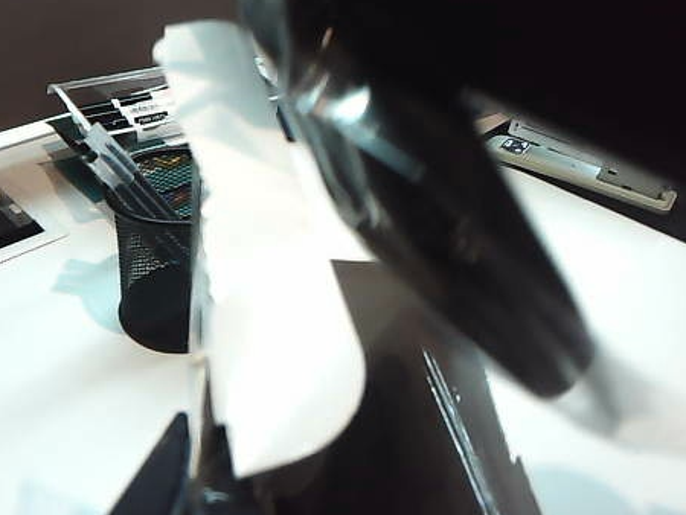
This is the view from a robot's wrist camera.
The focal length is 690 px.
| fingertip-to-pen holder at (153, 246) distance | 0.343 m. |
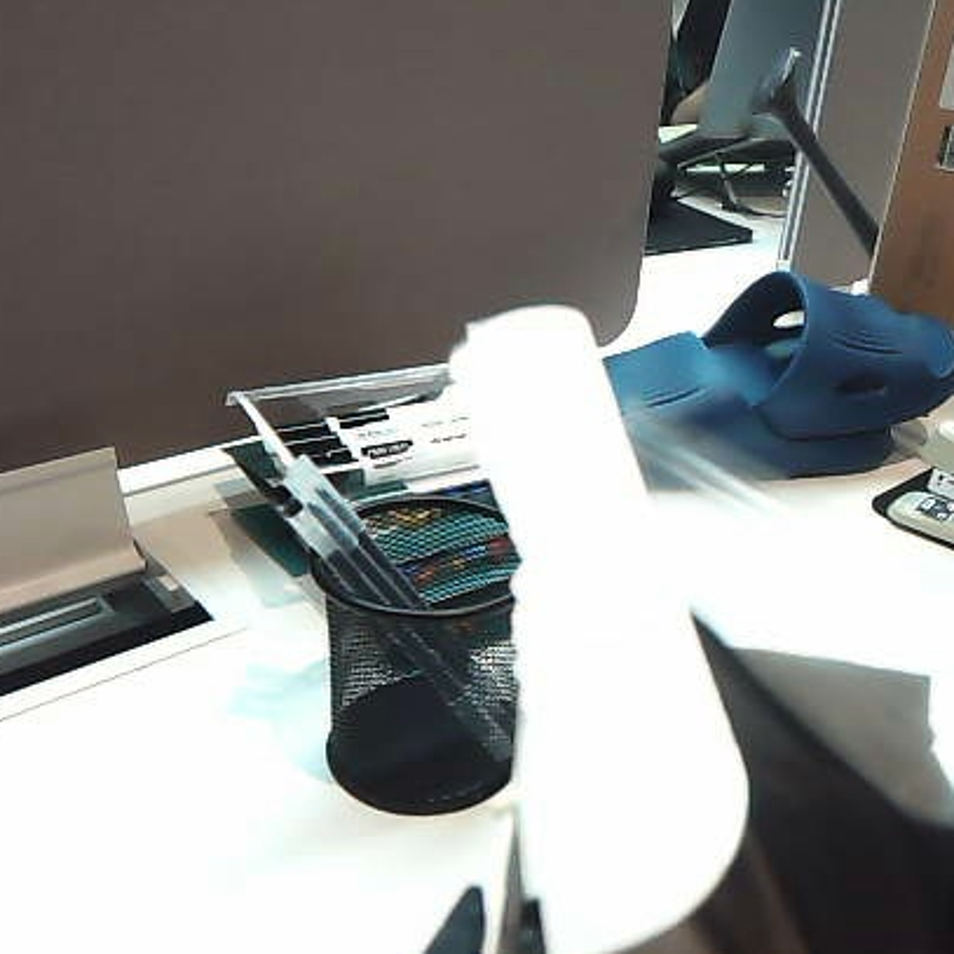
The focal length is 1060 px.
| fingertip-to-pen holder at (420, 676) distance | 0.377 m. |
